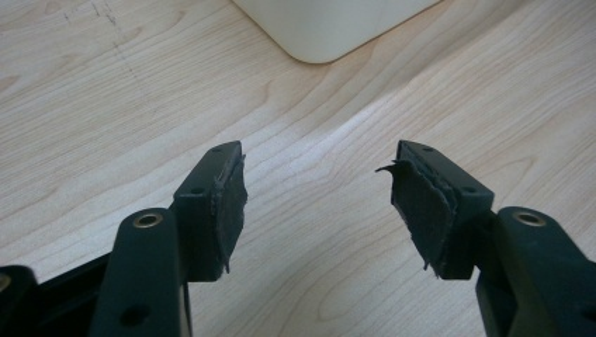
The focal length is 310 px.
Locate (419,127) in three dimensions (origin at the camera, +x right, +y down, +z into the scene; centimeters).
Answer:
(7.4, -2.5, 18.5)

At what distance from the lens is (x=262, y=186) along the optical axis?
165 millimetres

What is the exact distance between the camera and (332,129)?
0.183 meters

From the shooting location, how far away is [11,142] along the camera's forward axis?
0.573 ft

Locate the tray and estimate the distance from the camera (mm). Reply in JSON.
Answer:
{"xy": [331, 27], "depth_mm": 179}

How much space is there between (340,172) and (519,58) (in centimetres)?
16.2

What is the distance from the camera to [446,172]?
0.277 ft

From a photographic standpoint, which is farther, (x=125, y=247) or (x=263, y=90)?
(x=263, y=90)

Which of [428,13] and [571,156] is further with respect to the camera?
[428,13]

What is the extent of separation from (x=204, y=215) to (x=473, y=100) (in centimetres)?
19.0

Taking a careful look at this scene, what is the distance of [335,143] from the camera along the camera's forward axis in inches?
7.02

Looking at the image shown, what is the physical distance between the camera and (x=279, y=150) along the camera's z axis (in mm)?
175

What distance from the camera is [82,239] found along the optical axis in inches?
5.91

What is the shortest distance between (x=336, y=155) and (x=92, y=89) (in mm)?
161

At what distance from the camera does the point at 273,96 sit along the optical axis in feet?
0.635

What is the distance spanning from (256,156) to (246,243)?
0.049 metres

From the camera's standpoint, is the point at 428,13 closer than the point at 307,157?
No

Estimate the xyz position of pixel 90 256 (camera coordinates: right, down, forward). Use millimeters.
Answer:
(-100, 42, 146)
